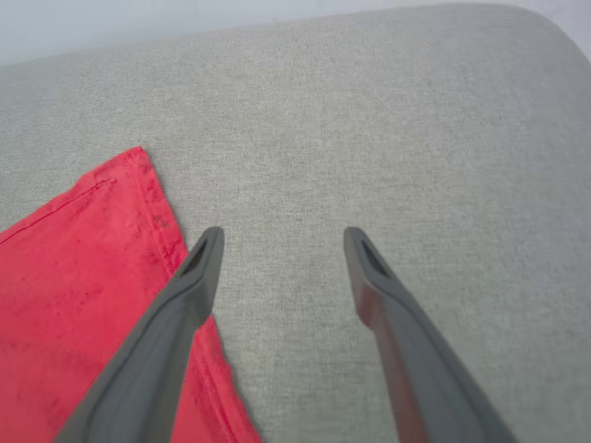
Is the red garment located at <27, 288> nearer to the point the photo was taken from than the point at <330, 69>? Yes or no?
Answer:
yes
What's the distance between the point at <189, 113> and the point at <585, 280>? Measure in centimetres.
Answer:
about 31.3cm
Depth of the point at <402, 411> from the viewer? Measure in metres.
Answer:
about 0.066m
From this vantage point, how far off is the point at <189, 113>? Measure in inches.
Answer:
about 10.4in
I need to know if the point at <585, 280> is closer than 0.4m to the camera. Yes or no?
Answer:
yes
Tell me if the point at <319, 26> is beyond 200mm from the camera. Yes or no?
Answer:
yes
